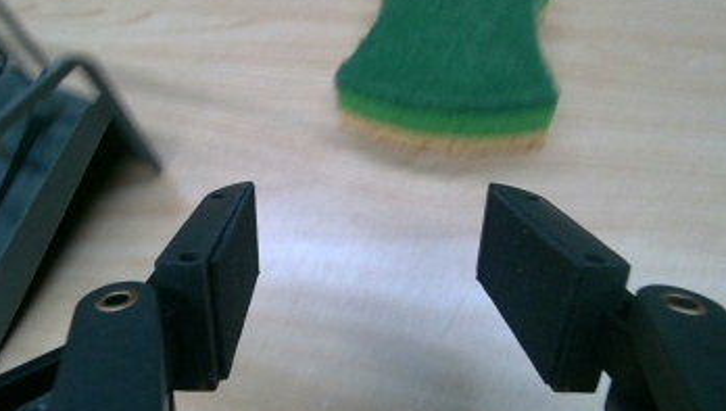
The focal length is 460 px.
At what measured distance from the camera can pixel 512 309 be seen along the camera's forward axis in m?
0.092

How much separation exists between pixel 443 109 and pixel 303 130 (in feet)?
0.195

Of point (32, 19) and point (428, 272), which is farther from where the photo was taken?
point (32, 19)

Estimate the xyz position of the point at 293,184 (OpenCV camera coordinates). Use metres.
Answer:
(-0.027, -0.008, 0.171)

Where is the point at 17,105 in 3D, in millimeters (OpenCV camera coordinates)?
(-95, -28, 118)

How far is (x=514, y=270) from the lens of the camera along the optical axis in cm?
9.1

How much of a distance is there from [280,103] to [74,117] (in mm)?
81

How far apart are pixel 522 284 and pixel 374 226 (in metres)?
0.076

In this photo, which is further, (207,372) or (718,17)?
(718,17)

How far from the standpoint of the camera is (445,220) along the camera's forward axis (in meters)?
0.158

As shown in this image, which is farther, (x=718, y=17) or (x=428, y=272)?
(x=718, y=17)

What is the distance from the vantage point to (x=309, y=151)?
0.588 ft

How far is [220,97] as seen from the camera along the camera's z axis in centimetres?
20.1

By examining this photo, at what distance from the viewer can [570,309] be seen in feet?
0.245

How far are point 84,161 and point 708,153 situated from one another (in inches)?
8.51

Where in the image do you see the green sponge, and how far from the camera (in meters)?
(449, 51), 0.165 meters

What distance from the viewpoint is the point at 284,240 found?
15.8cm

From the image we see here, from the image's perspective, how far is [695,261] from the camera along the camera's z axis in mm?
146
